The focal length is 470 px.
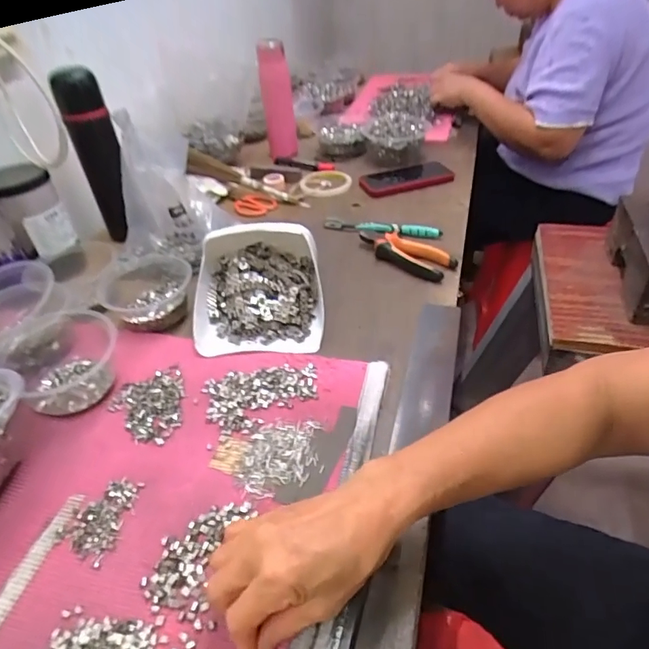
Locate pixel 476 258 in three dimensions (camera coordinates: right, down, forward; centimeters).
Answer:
(54.9, -23.9, 170.7)

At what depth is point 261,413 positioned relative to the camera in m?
0.463

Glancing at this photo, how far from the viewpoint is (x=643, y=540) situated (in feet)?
3.335

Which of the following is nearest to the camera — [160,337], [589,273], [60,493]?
[60,493]

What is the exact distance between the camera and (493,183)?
123.5 cm

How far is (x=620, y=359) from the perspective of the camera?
365mm

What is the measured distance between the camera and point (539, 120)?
3.254 ft

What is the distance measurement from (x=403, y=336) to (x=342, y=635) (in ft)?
1.044

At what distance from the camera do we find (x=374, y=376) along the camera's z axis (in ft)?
1.598

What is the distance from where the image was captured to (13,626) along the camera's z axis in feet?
1.093

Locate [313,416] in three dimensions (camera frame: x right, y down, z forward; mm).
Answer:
(-11, 89, 458)

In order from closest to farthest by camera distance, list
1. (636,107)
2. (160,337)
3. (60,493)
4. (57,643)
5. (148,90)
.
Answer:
(57,643), (60,493), (160,337), (148,90), (636,107)

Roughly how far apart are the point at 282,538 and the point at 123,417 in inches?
10.23

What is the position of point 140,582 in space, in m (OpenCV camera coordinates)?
(-0.137, 0.191, 0.350)

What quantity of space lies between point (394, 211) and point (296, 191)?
7.29 inches

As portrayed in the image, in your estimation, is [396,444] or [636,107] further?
[636,107]

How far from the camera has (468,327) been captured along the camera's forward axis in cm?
167.2

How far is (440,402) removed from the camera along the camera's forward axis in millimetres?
467

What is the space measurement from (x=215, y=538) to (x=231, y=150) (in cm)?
79.3

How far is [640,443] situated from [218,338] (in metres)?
0.418

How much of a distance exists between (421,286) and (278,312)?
196mm

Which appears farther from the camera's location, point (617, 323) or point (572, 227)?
point (572, 227)

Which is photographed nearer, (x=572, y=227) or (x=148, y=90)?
(x=572, y=227)
